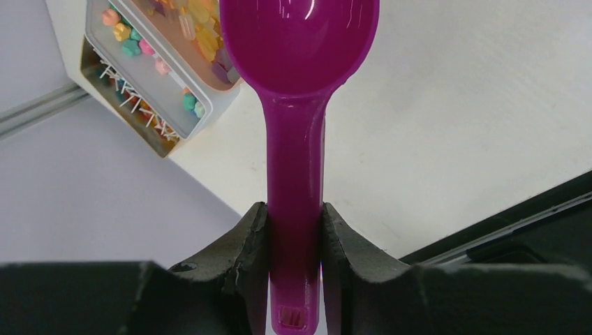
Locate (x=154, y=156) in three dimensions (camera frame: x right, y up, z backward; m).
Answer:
(-0.311, 0.031, -0.646)

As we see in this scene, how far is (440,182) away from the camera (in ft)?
1.073

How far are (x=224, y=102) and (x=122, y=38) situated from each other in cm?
17.4

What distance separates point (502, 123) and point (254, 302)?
0.267m

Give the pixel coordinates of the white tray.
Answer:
[150,53]

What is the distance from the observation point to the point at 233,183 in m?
0.553

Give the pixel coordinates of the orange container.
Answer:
(199, 31)

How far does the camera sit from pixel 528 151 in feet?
0.857

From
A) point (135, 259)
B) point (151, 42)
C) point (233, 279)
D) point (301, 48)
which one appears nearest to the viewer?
point (233, 279)

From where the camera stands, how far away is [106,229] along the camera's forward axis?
1.818 feet

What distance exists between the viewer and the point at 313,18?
113mm

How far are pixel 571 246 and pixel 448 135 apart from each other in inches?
6.52

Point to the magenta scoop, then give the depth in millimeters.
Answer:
(297,104), 117 millimeters

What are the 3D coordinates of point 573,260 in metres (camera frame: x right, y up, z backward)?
(0.277, -0.090, -0.303)

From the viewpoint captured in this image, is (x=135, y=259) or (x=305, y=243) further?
(x=135, y=259)

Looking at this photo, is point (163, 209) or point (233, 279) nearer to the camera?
point (233, 279)

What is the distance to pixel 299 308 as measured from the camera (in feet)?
0.436

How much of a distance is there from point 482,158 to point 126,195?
23.76 inches

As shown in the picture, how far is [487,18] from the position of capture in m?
0.220

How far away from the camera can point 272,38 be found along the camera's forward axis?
0.377 feet
